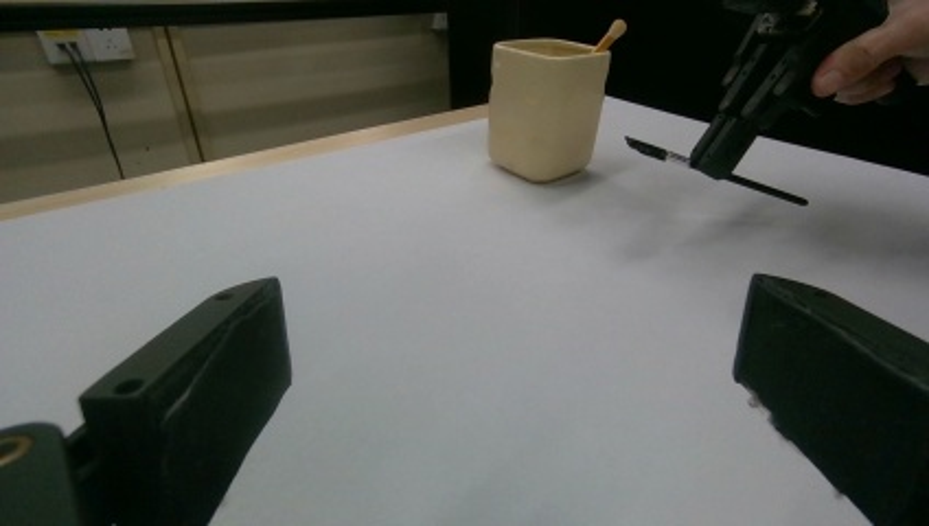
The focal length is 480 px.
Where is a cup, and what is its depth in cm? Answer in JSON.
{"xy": [551, 71], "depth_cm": 37.8}
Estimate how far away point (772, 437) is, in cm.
21.2
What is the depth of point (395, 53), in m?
1.708
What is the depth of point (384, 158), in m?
0.474
